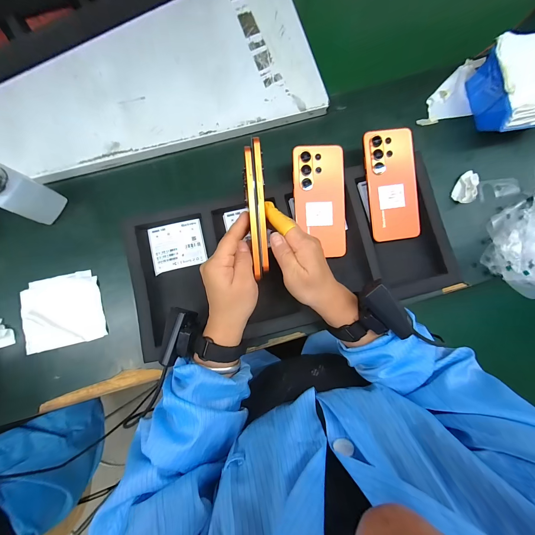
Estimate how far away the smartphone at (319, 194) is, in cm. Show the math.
Edges: (322, 145), (327, 258)
Real size across the line of sight: about 17.2 cm
Size in pixels = sqrt((327 - 322)^2 + (258 - 145)^2) = 113 px
Focal length: about 250 px
Distance = focal length * real size / size in pixels = 250 * 17.2 / 113 = 38.1 cm
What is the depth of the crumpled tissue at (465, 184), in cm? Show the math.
Edges: (466, 171), (466, 204)
Real size across the line of sight: about 5.6 cm
Size in pixels = 204 - 171 = 33 px
Distance = focal length * real size / size in pixels = 250 * 5.6 / 33 = 42.4 cm
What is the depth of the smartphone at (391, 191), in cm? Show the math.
Edges: (386, 129), (397, 240)
Real size across the line of sight: about 17.6 cm
Size in pixels = sqrt((397 - 386)^2 + (240 - 129)^2) = 112 px
Distance = focal length * real size / size in pixels = 250 * 17.6 / 112 = 39.3 cm
